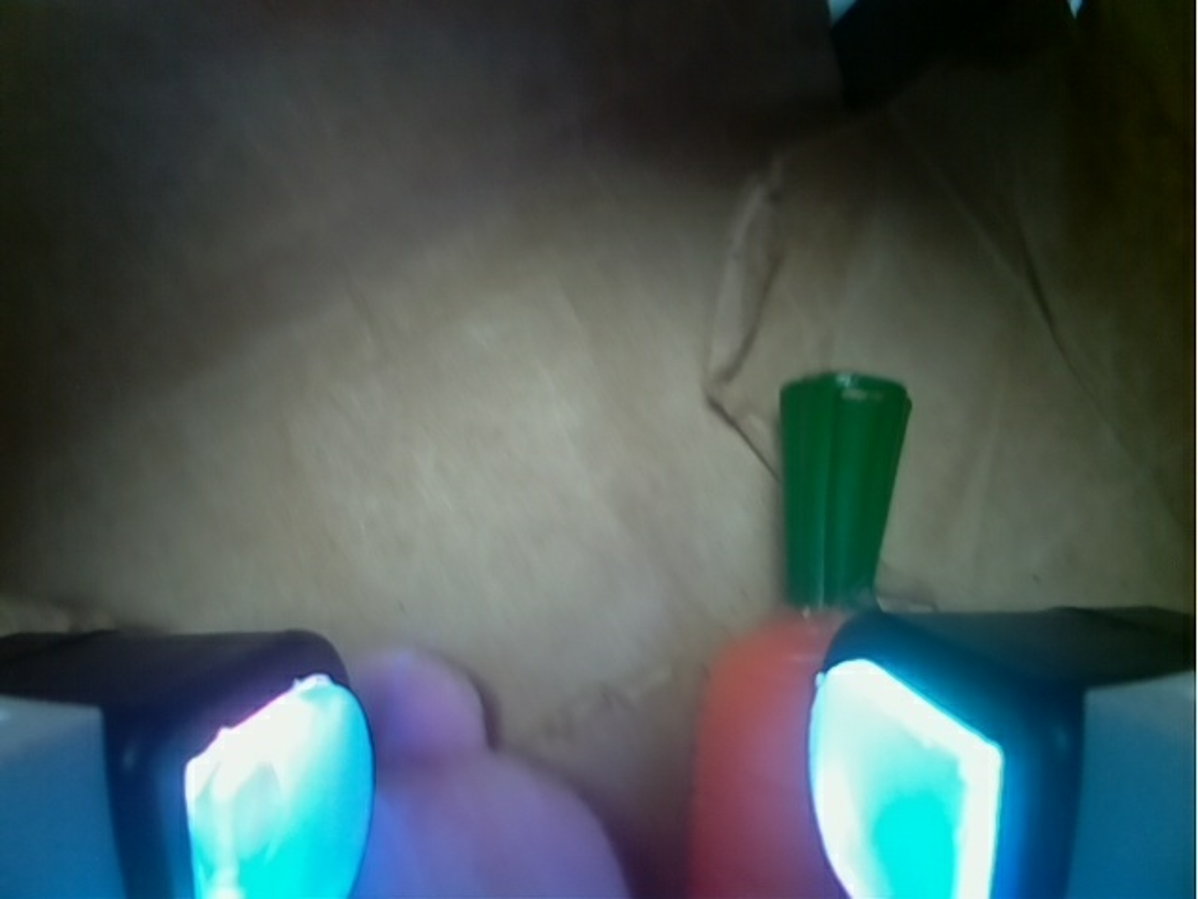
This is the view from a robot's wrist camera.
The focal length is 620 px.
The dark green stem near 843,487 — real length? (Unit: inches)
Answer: 1.4 inches
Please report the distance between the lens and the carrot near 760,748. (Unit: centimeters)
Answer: 8.6 centimeters
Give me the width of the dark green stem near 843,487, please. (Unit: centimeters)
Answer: 1.7 centimeters
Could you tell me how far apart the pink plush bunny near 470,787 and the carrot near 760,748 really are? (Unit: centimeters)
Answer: 4.1 centimeters
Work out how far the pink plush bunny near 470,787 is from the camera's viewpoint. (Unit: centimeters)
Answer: 8.5 centimeters
